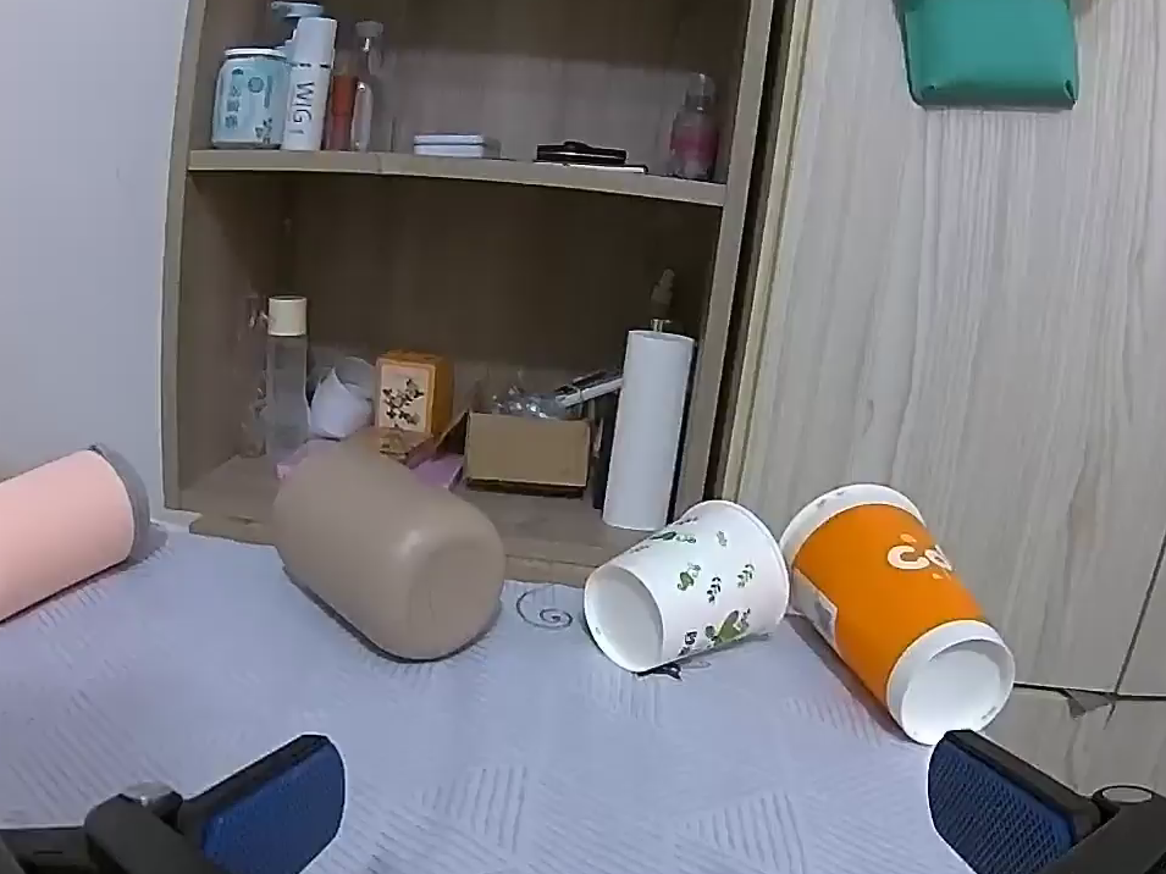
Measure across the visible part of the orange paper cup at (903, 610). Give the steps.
True span ≈ 6.9 cm
Opposite edges: (836, 654), (956, 576)
Span in the image = √((956 − 836)² + (654 − 576)²) = 143 px
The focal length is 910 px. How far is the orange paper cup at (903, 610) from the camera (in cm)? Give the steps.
Depth = focal length × true span / span in the image = 910 × 6.9 / 143 = 43.9 cm
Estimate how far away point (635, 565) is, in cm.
41.2
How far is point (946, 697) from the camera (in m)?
0.391
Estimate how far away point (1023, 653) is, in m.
0.743
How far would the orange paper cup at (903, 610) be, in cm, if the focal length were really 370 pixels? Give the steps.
Depth = focal length × true span / span in the image = 370 × 6.9 / 143 = 17.9 cm
